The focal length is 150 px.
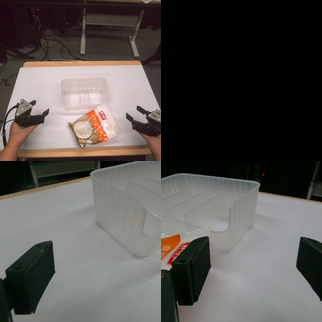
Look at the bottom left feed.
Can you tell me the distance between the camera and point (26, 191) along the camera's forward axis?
0.396 metres

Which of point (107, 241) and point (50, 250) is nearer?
point (50, 250)

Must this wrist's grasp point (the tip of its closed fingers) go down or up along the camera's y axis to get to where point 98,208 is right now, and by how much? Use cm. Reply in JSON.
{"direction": "up", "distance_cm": 6.5}

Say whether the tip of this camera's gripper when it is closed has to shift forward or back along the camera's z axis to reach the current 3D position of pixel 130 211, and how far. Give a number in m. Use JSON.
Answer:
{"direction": "forward", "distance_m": 0.072}

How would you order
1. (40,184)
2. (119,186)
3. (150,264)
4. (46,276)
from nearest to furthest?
(46,276), (150,264), (119,186), (40,184)

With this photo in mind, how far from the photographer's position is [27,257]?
0.257ft

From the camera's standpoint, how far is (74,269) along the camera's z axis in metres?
0.212

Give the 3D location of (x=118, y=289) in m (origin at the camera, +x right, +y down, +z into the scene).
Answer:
(0.049, 0.062, 0.185)

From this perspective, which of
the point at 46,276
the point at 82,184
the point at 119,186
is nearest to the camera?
the point at 46,276

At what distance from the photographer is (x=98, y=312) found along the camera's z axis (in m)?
0.167

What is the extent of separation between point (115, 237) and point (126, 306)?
120 mm

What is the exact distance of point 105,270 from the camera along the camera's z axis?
0.207m

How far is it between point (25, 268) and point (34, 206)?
0.297 meters

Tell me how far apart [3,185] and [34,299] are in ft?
5.418

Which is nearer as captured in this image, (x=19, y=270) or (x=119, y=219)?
(x=19, y=270)

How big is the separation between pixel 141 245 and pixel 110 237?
0.066 meters

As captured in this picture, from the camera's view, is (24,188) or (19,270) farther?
(24,188)

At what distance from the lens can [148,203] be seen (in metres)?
0.260

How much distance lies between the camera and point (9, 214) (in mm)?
320

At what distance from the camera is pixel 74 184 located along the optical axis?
42.3cm

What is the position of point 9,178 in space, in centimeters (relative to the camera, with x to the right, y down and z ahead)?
(-68.8, -60.9, 147.9)

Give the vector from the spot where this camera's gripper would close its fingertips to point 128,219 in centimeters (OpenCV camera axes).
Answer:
(4.5, -3.8, 8.3)

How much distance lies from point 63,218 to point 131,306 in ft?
0.681

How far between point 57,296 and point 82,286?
1.31 inches

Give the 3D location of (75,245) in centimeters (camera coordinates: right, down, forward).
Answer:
(-0.8, 0.6, 24.8)

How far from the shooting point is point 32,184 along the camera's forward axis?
1651 millimetres

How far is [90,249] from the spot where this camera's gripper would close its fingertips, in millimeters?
126
